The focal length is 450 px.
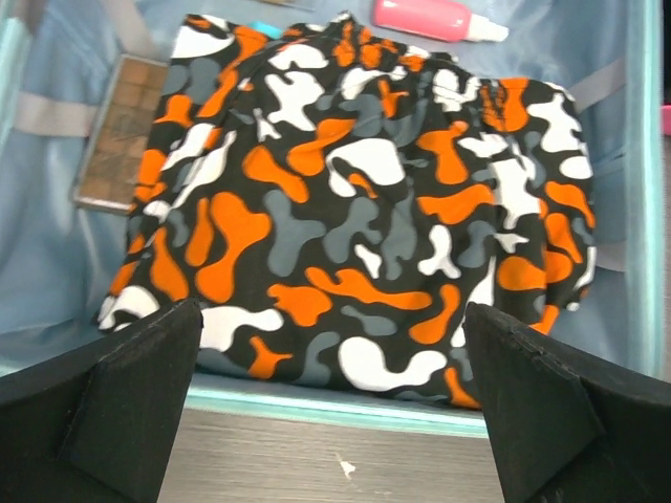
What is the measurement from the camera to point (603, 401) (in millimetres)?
71

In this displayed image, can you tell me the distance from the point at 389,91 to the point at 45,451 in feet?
0.969

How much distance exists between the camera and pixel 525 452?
0.329ft

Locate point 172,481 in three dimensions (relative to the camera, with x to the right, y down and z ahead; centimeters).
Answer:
(-12.2, 17.2, 33.6)

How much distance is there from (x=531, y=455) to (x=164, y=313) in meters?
0.097

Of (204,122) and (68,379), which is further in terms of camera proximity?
(204,122)

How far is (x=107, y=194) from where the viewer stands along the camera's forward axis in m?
0.319

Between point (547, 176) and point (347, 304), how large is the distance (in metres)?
0.179

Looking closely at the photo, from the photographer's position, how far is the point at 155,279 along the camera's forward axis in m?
0.274

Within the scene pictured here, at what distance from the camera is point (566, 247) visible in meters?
0.315

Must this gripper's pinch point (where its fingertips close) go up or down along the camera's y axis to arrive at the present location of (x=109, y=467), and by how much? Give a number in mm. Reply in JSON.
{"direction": "down", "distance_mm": 25}

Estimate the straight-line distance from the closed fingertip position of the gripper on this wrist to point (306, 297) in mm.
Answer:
139

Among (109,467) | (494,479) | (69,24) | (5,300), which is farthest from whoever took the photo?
(494,479)

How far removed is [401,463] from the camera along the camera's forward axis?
366 millimetres

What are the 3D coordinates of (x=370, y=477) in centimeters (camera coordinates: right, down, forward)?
(2.8, 18.1, 36.1)

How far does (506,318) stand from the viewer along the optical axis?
0.121m

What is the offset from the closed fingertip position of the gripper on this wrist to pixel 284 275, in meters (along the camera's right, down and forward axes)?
(-0.031, -0.004, 0.142)

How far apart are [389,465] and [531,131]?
0.285 metres

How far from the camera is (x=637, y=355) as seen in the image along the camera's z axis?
0.291 metres

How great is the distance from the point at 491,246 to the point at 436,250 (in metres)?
0.035

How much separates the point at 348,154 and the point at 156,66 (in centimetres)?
18.1

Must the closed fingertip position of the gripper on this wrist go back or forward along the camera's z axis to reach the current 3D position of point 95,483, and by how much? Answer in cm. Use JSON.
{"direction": "back", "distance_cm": 6.3}

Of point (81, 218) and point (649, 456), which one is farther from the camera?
point (81, 218)

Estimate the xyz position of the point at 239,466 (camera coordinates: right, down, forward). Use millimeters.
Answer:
(-73, 165, 346)

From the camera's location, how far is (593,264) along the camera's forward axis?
318 millimetres

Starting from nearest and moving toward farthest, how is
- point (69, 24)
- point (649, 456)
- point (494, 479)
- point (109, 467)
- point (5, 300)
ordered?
point (649, 456) → point (109, 467) → point (5, 300) → point (69, 24) → point (494, 479)

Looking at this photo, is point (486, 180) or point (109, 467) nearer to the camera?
point (109, 467)
